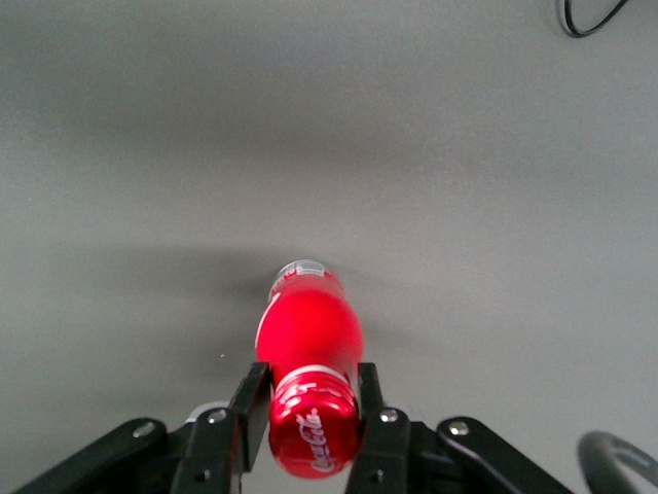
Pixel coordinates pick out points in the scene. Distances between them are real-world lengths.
| point [39, 260] / point [532, 32] distance | 387 mm. |
| viewer distance to point [532, 32] | 287 mm. |
| point [132, 291] distance from lens | 280 mm. |
| point [527, 218] depth from viewpoint | 302 mm. |
| distance point [57, 442] to point [132, 291] | 124 mm. |
| greater camera distance (point [214, 469], point [57, 442]) | Point [57, 442]. |
| point [39, 260] distance from viewpoint | 272 mm. |
| d(point [611, 434], point [527, 218]) | 199 mm. |
